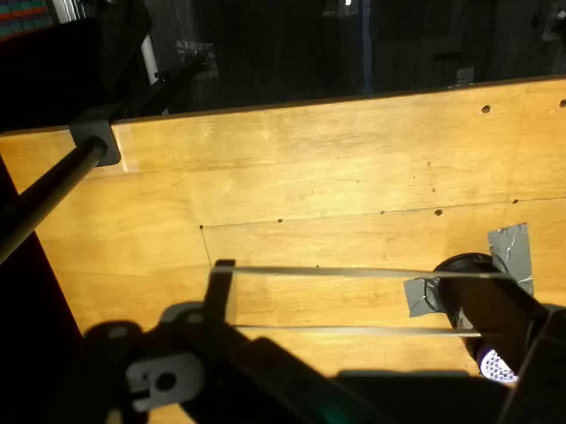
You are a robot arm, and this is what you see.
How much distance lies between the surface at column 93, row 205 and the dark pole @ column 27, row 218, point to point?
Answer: 194 mm
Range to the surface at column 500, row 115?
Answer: 483 mm
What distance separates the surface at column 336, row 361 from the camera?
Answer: 679 mm
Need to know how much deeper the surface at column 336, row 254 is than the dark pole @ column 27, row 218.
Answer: 223 mm
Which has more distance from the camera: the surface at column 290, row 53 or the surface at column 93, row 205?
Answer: the surface at column 290, row 53
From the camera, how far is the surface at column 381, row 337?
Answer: 653 mm
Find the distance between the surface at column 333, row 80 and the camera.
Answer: 1252 mm
